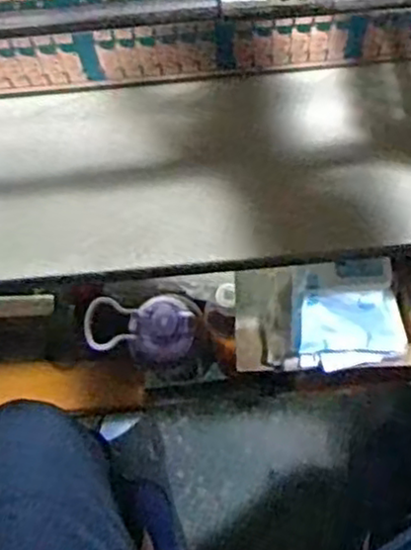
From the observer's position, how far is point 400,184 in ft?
1.464

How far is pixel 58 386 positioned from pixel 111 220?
1.532 feet

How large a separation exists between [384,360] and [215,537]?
576 mm

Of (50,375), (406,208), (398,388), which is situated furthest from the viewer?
(398,388)

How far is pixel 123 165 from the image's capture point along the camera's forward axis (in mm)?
467

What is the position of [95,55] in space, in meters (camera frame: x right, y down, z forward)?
(-0.071, -0.140, 0.439)

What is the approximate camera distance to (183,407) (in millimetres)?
1139

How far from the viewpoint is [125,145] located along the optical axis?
1.534ft

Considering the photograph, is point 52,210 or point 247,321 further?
point 247,321

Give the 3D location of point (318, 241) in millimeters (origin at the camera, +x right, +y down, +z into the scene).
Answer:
(72, -21, 440)

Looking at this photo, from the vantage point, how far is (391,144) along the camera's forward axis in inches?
17.90

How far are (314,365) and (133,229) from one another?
246mm

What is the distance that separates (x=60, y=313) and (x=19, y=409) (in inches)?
5.62

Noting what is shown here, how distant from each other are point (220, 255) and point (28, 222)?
0.125 metres

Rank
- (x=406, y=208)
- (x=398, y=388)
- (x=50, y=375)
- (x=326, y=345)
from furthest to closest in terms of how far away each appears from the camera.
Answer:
1. (x=398, y=388)
2. (x=50, y=375)
3. (x=326, y=345)
4. (x=406, y=208)

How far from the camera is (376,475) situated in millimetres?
1118

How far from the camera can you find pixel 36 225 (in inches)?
17.85

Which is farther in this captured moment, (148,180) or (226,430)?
(226,430)

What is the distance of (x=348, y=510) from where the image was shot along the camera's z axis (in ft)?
3.670

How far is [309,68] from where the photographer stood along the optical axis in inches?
18.48

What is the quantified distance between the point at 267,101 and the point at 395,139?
9.1 centimetres

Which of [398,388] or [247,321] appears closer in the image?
[247,321]

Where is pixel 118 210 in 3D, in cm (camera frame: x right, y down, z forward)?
(-5.6, -4.2, 45.6)
